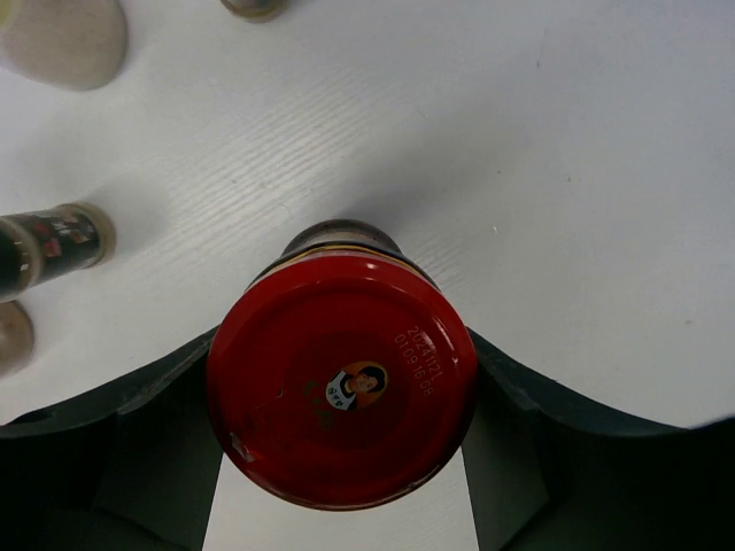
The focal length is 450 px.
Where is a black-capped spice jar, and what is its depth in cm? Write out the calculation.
Position in the image: (49, 243)
Opposite edges: (46, 210), (59, 276)
Span in the image = √((59 - 46)² + (276 - 210)²) = 67 px
Physical span ≈ 3.5 cm
Distance = focal length × physical span / span in the image = 450 × 3.5 / 67 = 23.5 cm
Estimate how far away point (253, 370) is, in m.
0.105
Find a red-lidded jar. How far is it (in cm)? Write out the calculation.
Position in the image: (342, 364)
Opposite edges: (251, 478), (432, 284)
Span in the image = √((432 - 251)² + (478 - 284)²) = 265 px
Physical span ≈ 6.4 cm
Distance = focal length × physical span / span in the image = 450 × 6.4 / 265 = 10.9 cm
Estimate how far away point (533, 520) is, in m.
0.077
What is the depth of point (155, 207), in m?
0.269
